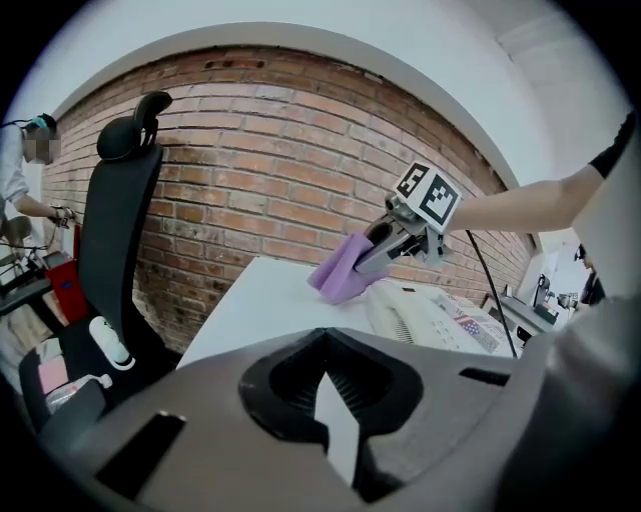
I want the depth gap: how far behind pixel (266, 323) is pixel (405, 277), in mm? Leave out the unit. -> 363
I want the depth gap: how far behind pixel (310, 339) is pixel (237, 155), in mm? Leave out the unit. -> 267
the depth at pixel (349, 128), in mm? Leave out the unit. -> 379
